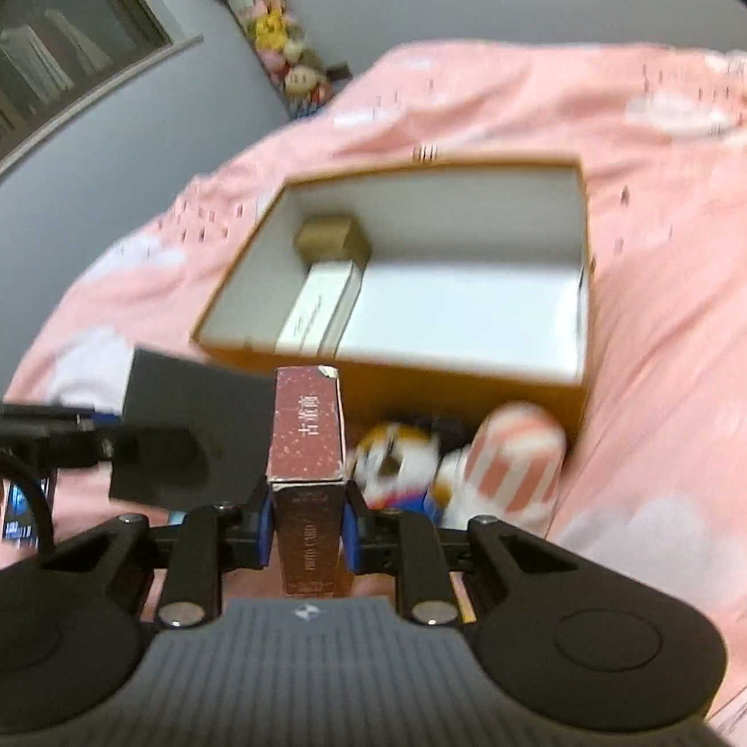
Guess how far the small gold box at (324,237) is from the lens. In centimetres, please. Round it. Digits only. 42
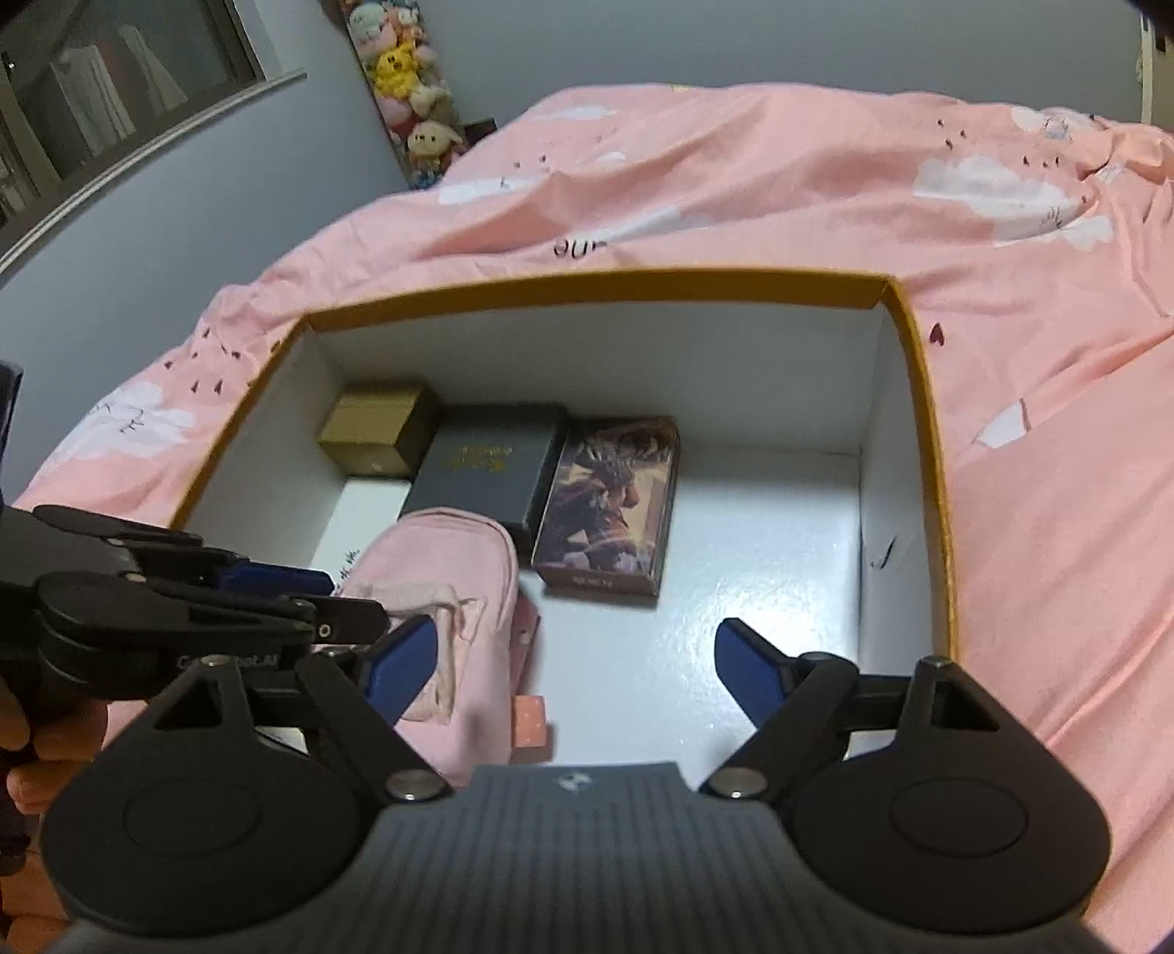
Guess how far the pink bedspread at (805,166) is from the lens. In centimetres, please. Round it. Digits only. 37
